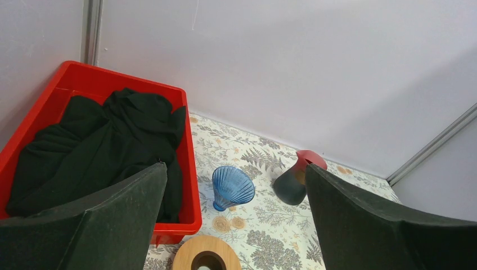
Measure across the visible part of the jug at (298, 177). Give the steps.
True size ≈ 15.0 cm
Edge pixels: (281, 200), (316, 153)
Apparent size = √((316 − 281)² + (200 − 153)²) = 59 px
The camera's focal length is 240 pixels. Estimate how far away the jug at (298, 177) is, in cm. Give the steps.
Depth = focal length × true size / apparent size = 240 × 15.0 / 59 = 61.0 cm
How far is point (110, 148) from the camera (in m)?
0.425
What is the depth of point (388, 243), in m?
0.068
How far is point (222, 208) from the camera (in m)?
0.515
